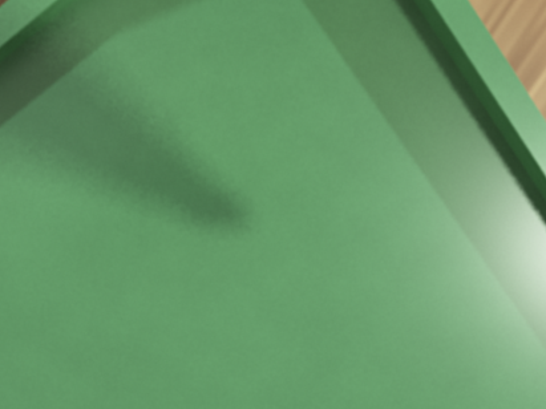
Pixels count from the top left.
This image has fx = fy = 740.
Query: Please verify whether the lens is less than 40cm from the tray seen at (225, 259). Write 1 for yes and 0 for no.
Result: 1
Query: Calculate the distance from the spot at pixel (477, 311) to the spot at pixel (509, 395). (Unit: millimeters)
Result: about 22mm
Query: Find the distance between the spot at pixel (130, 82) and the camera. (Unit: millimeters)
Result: about 151mm
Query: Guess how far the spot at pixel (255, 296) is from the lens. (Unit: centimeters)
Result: about 16.4cm
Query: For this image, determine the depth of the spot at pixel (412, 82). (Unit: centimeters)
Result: about 15.2cm
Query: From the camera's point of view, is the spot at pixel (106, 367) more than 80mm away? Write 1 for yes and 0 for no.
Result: 1
